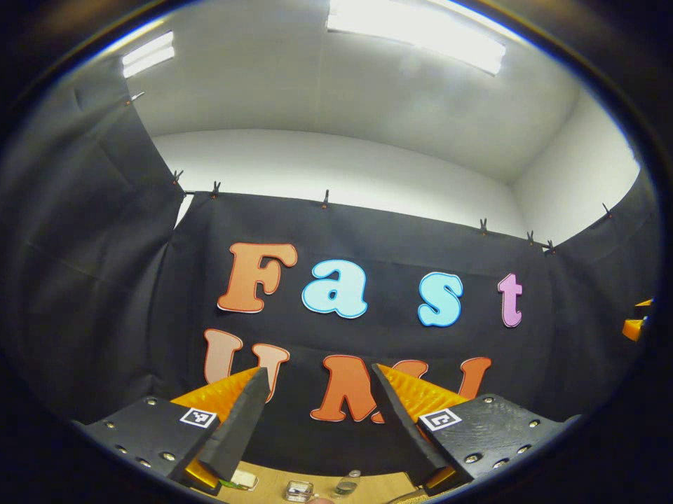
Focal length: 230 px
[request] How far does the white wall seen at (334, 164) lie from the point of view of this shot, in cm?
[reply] 118.6 centimeters
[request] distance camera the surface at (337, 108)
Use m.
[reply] 1.143 meters
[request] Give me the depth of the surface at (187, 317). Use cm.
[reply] 52.5 centimeters
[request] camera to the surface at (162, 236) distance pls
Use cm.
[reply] 55.9 centimeters
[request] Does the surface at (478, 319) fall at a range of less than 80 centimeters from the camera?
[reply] Yes
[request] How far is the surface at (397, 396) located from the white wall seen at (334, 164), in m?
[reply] 1.275 meters
